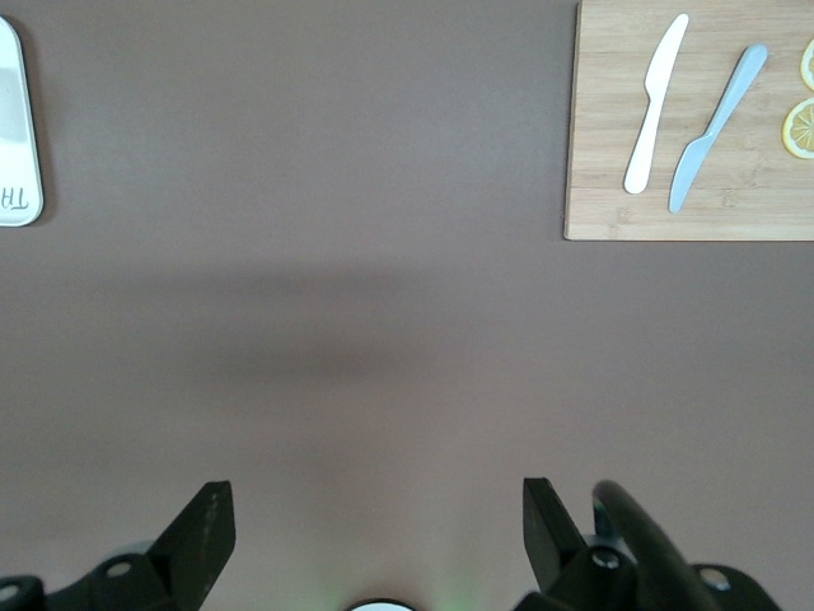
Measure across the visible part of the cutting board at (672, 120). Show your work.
Real size ≈ 21.4 cm
Edge pixels: (571, 120), (784, 120)
Size in pixels = 784 - 571 = 213 px
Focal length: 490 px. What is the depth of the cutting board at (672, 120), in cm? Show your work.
Distance = focal length · real size / size in pixels = 490 · 21.4 / 213 = 49.2 cm
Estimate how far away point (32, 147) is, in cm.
53.9
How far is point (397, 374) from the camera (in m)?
0.58
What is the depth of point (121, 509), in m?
0.64
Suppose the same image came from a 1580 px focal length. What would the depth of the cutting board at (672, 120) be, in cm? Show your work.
Distance = focal length · real size / size in pixels = 1580 · 21.4 / 213 = 158.7 cm
